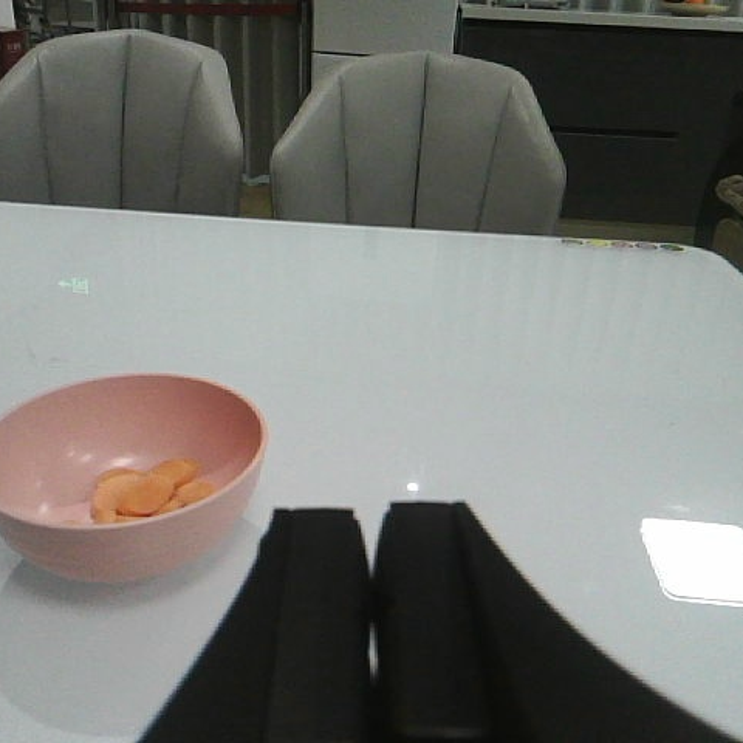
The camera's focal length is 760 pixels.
the pink bowl @ <118, 496> L-R distance from jaws (meters; count right as positive) ... -0.12
end effector to the pink bowl @ <118, 496> axial (meters) ... 0.23
